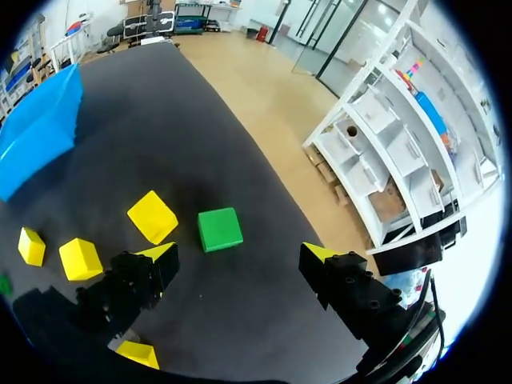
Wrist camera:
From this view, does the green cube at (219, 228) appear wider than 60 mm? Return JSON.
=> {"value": false}
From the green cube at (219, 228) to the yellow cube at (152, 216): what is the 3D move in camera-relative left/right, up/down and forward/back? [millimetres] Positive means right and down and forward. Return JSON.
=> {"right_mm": -51, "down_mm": -9, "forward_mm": -12}
